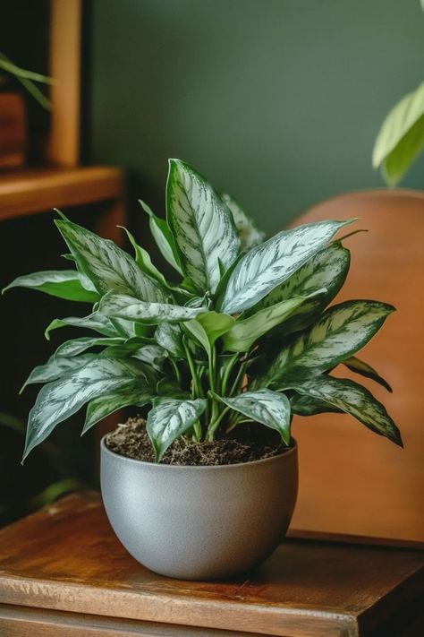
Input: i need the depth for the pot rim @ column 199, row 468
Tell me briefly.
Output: Around 145 cm.
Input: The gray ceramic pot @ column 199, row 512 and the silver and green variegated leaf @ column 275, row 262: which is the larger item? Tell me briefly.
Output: Probably the gray ceramic pot.
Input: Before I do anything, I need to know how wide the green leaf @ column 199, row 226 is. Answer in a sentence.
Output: I'd say 6 cm.
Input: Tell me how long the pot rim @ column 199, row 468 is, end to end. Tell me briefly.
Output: Around 17 cm long.
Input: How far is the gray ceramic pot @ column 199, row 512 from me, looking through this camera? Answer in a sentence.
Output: It's about 145 cm away.
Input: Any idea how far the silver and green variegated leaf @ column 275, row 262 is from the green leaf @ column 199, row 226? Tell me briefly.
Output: Just about 10 cm.
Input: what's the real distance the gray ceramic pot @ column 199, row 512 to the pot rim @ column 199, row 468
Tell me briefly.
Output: Around 4 cm.
